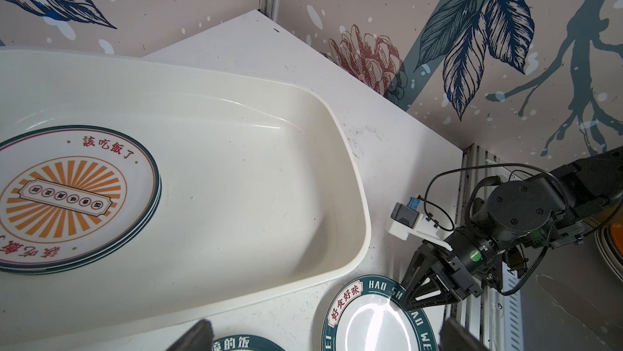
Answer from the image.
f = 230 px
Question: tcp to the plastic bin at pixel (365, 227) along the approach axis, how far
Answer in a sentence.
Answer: The axial distance from the jaws to the plastic bin at pixel (365, 227) is 204 mm.

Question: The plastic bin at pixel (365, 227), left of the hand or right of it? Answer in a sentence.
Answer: From the hand's current position, the plastic bin at pixel (365, 227) is to the right.

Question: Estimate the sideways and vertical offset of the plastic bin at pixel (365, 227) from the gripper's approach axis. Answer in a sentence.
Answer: Aligning the claw with the plastic bin at pixel (365, 227) in the gripper's frame takes 58 mm right and 90 mm down.

